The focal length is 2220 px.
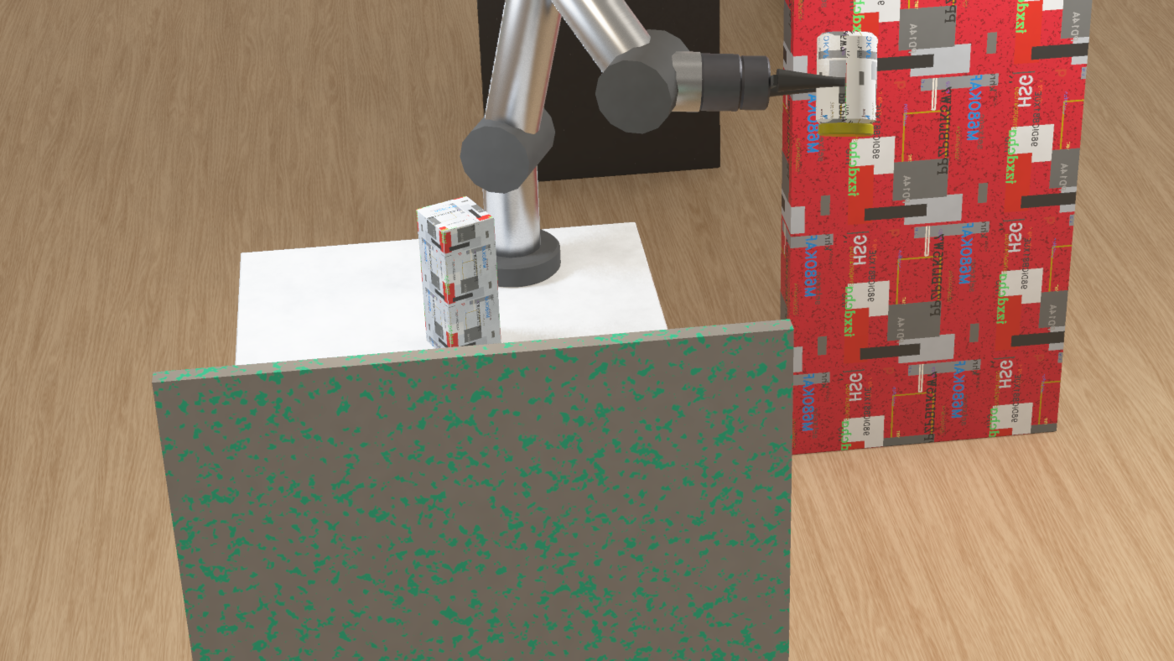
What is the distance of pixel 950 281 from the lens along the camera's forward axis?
4.067 m

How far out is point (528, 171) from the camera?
3051 millimetres

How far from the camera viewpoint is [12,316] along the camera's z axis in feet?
15.760

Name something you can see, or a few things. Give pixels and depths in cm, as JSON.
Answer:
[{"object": "jar", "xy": [858, 89], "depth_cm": 286.6}]

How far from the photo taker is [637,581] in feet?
7.324

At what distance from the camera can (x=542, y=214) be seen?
5.163 m

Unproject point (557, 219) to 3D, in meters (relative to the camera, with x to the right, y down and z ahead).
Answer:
(-0.069, -0.257, 5.138)

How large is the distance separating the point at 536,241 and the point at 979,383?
1329 millimetres

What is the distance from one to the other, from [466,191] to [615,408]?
3194 millimetres

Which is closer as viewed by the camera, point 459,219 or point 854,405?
point 459,219

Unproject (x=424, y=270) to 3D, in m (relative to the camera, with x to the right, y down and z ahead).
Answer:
(-0.216, -0.080, 2.948)

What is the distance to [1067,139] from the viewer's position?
395.5cm

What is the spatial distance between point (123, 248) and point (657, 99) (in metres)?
2.521

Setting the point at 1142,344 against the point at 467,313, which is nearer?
the point at 467,313

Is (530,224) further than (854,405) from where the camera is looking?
No

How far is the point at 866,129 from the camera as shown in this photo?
2.878m

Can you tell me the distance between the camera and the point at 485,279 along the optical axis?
9.584 ft

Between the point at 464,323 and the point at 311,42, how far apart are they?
3383mm
